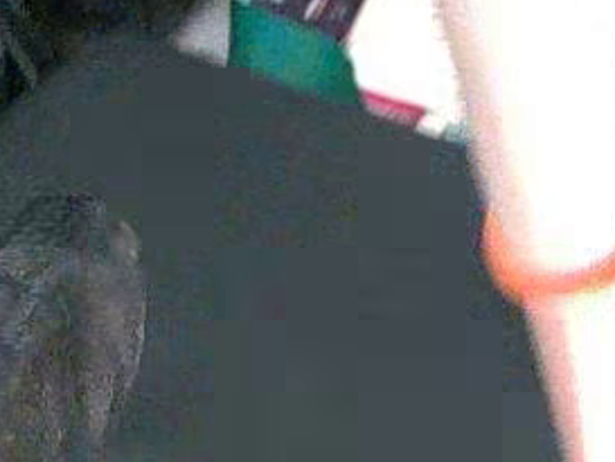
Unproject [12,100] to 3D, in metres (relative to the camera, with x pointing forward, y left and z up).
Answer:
(0.545, 0.170, 0.076)

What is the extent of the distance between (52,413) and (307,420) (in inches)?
12.84

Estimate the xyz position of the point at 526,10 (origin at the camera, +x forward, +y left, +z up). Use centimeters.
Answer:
(7.5, -1.8, 1.8)

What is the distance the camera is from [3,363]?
70 millimetres

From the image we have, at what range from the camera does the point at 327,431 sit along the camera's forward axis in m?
0.391

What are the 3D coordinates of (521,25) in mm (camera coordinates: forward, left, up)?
(77, -18, 17)

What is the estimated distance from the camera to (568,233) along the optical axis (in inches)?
4.06

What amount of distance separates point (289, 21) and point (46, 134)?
394 millimetres

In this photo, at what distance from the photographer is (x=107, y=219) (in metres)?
0.096

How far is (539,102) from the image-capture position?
0.085 metres

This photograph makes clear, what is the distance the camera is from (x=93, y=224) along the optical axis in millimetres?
93

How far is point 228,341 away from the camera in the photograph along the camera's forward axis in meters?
0.421

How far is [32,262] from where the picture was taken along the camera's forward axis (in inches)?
3.25

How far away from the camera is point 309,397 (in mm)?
402
